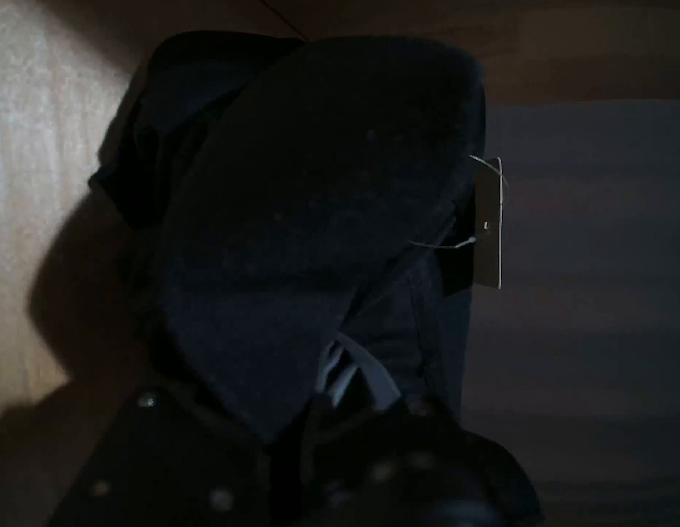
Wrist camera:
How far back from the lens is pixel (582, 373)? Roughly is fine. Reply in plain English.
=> 77 cm from the camera.
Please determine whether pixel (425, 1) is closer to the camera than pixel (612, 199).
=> yes
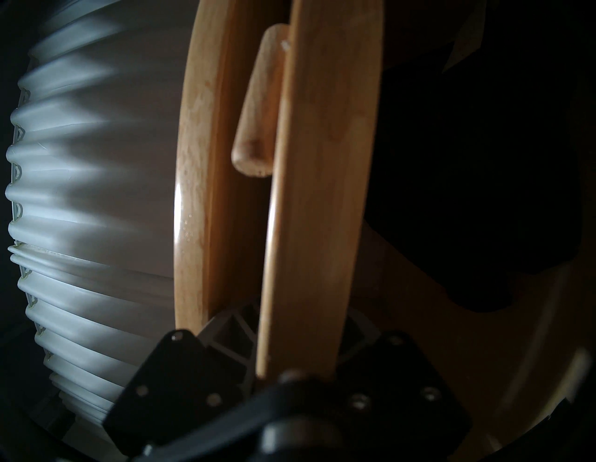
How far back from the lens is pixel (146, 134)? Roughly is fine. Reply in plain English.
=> 84 cm from the camera.
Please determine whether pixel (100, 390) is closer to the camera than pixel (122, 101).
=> no
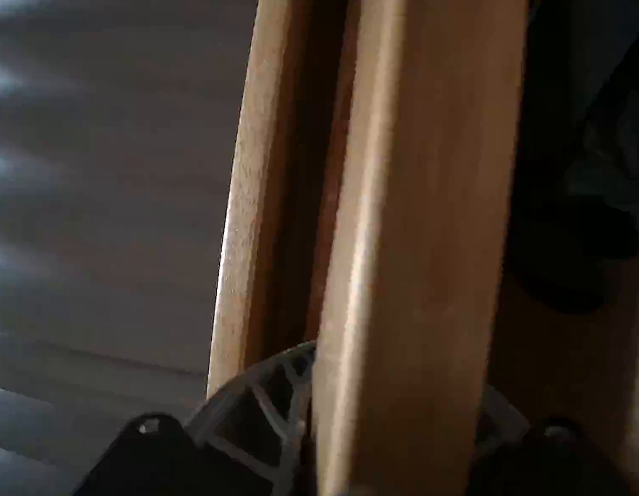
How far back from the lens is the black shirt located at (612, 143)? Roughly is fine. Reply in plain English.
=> 17 cm from the camera.
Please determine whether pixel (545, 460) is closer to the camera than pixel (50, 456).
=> yes
